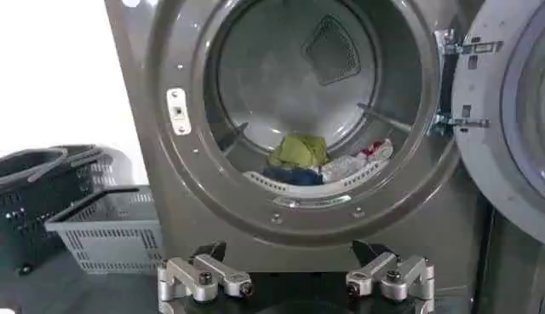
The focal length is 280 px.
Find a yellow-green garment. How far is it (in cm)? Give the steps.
Position in the image: (301, 150)
Edge pixels: (274, 150), (326, 150)
Apparent span = 326 - 274 = 52 px
Actual span ≈ 2.2 cm
Distance = focal length · actual span / apparent span = 280 · 2.2 / 52 = 11.8 cm
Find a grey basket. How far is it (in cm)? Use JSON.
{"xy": [106, 228], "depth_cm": 8.9}
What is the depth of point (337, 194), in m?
0.061
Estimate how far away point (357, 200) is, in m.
0.059
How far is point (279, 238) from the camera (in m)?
0.061
